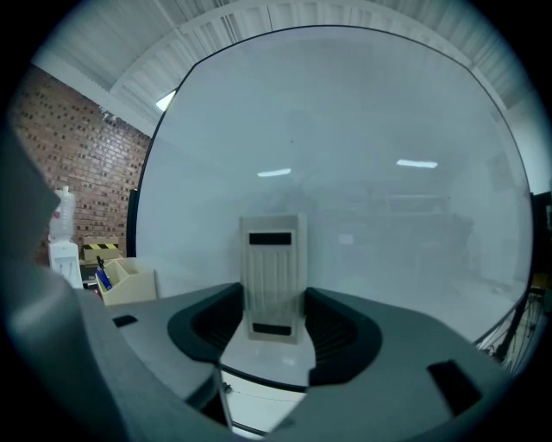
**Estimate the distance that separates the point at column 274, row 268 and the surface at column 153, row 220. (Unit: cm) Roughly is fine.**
25

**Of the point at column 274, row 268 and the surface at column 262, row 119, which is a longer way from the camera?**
surface at column 262, row 119

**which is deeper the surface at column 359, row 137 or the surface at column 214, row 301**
surface at column 359, row 137

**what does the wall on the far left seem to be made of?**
reddish-brown bricks

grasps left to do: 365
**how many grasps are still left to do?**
there are 365 grasps left to do.

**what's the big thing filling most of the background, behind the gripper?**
it looks like a large whiteboard or a plain white panel.

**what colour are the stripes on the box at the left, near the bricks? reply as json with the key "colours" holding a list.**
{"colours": ["yellow", "black"]}

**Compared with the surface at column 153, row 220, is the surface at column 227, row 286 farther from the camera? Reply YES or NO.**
NO

